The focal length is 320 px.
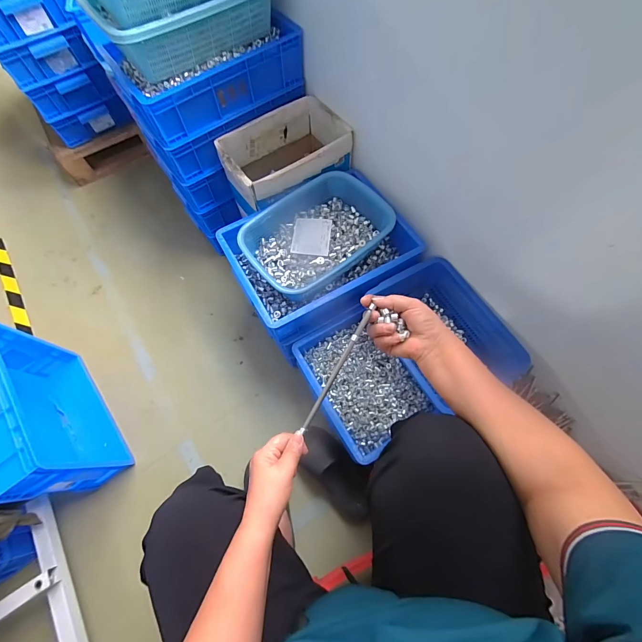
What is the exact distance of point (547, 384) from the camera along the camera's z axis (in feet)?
2.290

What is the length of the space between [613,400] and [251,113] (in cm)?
101.1

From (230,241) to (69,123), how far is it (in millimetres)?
953

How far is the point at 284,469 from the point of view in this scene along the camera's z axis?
1.305 ft

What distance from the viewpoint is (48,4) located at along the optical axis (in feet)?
3.006

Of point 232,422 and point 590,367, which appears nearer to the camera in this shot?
point 590,367

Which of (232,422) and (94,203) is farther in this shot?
(94,203)

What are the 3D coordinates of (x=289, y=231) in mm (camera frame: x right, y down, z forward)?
(-84, -228, 810)

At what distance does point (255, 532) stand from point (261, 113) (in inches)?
36.38

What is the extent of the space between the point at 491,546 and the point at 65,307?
1.298 meters

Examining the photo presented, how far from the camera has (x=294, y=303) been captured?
30.00 inches

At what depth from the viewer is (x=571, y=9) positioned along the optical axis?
0.397 metres

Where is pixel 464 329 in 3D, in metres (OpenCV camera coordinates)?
(0.335, 0.022, 0.762)

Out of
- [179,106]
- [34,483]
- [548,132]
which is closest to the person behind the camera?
[548,132]

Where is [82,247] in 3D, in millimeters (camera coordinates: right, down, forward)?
(-882, -270, 1137)

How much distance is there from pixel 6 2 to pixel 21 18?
38mm

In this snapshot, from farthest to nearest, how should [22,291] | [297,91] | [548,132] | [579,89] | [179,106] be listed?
[22,291]
[297,91]
[179,106]
[548,132]
[579,89]

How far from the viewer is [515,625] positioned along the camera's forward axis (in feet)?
0.701

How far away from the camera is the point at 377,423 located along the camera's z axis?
0.699 m

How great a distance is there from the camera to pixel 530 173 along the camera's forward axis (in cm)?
53.1

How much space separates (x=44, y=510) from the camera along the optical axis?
685 millimetres

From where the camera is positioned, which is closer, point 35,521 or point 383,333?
point 383,333

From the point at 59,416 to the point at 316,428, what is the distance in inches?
28.92
